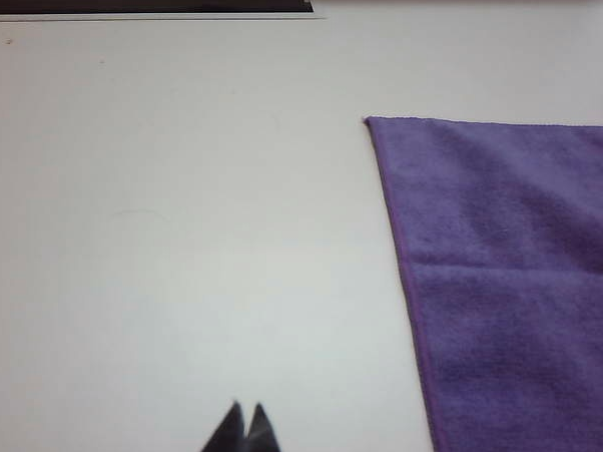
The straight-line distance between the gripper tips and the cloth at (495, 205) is 22.6cm.
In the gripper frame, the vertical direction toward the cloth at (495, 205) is down.
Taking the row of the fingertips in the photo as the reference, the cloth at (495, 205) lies above it.
